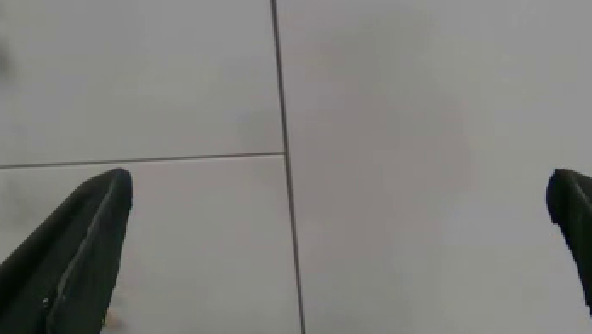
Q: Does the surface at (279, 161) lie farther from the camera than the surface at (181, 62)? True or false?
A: true
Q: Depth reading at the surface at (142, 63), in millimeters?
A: About 302mm from the camera.
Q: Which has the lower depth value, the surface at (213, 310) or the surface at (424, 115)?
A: The nearer one is the surface at (424, 115).
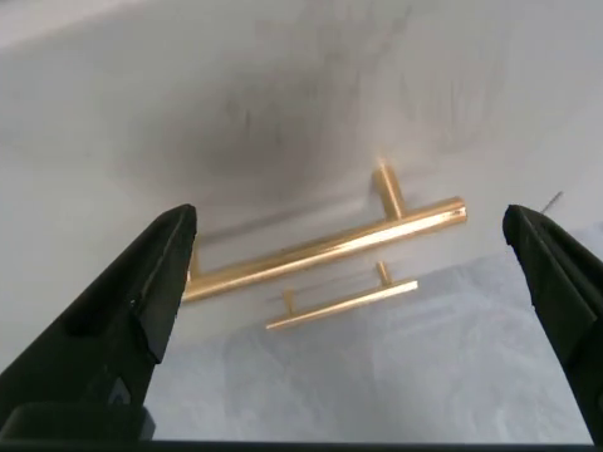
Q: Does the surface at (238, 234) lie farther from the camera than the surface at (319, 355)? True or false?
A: false
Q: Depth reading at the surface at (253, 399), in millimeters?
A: About 640mm from the camera.
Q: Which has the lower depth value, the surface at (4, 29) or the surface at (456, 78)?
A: The nearer one is the surface at (4, 29).
